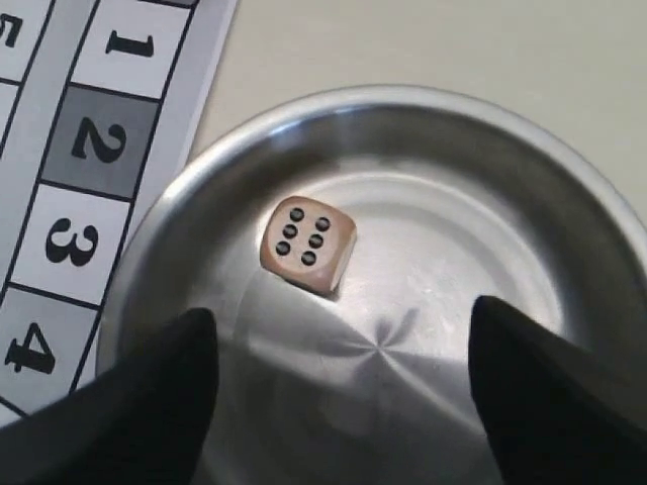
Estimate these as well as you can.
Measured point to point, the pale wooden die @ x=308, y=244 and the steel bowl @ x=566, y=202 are 8.8 centimeters apart.
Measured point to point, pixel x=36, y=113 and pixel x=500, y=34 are 20.5 centimeters apart.
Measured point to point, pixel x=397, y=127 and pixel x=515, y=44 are 7.5 centimeters apart.
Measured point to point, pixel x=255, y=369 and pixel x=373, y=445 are 5.3 centimeters apart.
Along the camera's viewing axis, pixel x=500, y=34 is 21.6 centimeters out.
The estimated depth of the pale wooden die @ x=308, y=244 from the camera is 17.7 centimeters.
